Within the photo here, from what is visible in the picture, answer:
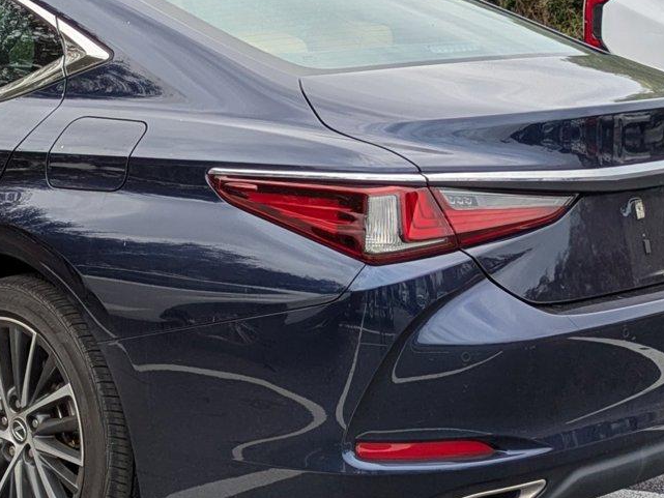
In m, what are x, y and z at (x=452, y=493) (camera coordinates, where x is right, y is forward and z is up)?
(0.24, 3.13, -0.49)

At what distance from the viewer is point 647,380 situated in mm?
3377

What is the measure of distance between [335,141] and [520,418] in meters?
0.68

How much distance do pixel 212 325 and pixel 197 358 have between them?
89 millimetres

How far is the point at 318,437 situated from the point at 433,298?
37cm

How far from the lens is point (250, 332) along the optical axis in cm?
315

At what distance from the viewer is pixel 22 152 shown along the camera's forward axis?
140 inches

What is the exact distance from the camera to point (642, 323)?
3.34 m

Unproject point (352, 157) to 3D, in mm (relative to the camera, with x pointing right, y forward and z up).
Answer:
(42, 3100, 187)

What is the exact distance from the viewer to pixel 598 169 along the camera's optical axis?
3291 millimetres

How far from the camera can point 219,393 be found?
127 inches

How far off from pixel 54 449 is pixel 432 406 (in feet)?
3.27

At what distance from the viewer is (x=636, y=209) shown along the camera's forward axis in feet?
11.1

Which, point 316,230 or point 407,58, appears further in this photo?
point 407,58

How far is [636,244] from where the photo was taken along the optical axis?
3379 millimetres

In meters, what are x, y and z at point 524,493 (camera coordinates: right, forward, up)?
(0.39, 3.22, -0.50)

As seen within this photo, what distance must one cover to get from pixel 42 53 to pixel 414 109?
40.9 inches

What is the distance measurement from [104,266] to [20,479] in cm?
67

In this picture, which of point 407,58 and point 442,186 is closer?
point 442,186

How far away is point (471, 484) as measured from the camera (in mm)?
3138
